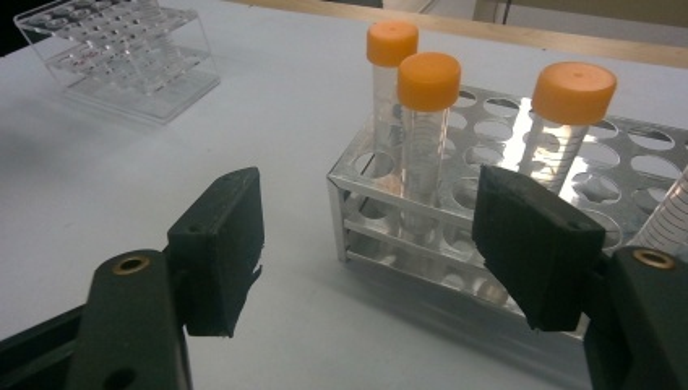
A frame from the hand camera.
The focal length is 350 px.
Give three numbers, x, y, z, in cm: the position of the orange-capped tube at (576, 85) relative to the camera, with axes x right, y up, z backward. [6.8, 3.2, -10.1]
